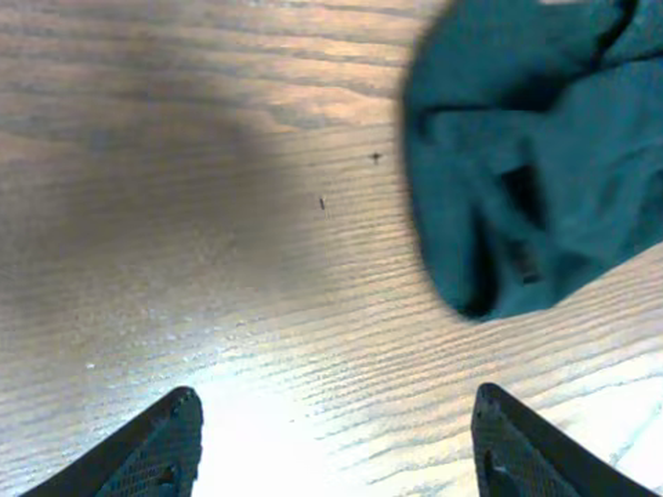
**Question:** Looking at this photo, what's the depth of point (507,86)?
**Answer:** 26.2cm.

**Question:** Could you estimate how far point (301,65) is from the camera?
**Answer:** 21.7cm.

**Question:** Which has the lower depth value, point (217,395) or point (380,256)?
**Answer:** Point (217,395).

**Question:** Kindly provide the distance between point (235,287) and point (507,86).
**Answer:** 19.6cm.

